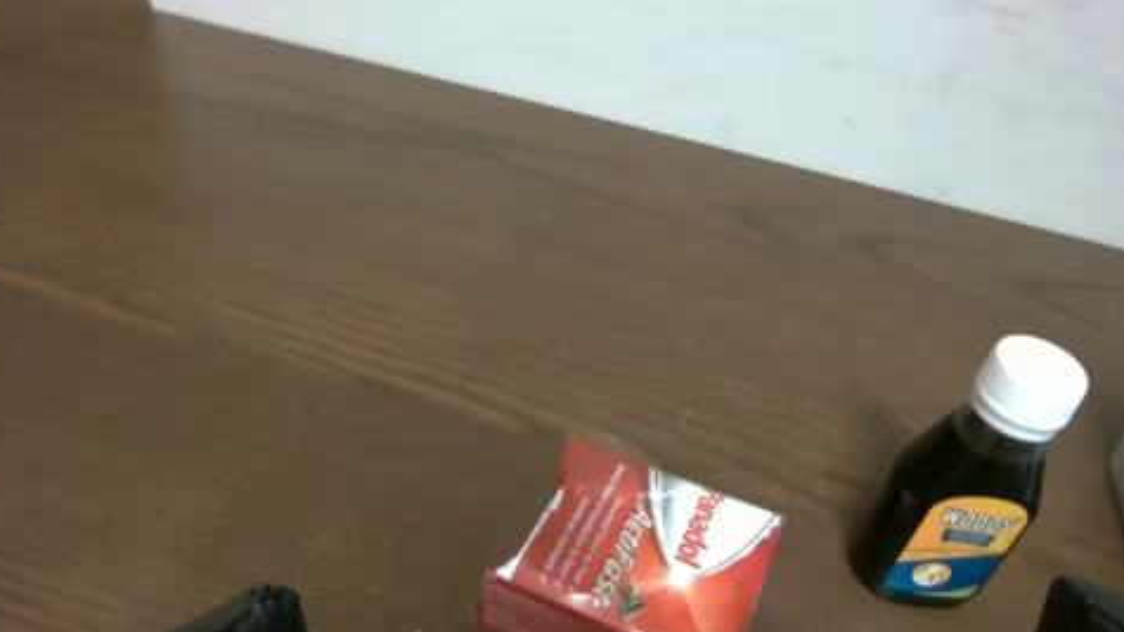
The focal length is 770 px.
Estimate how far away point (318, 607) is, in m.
0.258
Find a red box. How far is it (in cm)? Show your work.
Pixel: (625, 592)
Edges: (531, 536), (746, 623)
Size in the image = √((746 - 531)² + (623 - 536)²) = 232 px
Actual size ≈ 7.4 cm
Distance from the camera = focal length × actual size / size in the image = 770 × 7.4 / 232 = 24.6 cm
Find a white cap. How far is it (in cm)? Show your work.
Pixel: (1030, 382)
Edges: (982, 365), (1073, 411)
Size in the image = √((1073 - 982)² + (411 - 365)²) = 102 px
Actual size ≈ 3.0 cm
Distance from the camera = focal length × actual size / size in the image = 770 × 3.0 / 102 = 22.6 cm
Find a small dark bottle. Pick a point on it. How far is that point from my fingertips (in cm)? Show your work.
Where the fingertips would meet: pixel (646, 621), depth ≈ 9.5 cm
Small dark bottle: pixel (957, 512), depth ≈ 26.2 cm
Ahead = object depth - fingertip depth = 26.2 - 9.5 = 16.7 cm
Right of the fingertips ≈ 10.5 cm
Down from the fingertips ≈ 2.2 cm
Straight-line distance = √(ahead² + right² + down²) = √(16.7² + 10.5² + 2.2²) = 19.8 cm
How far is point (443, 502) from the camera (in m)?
0.301
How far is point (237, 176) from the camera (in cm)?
46.6
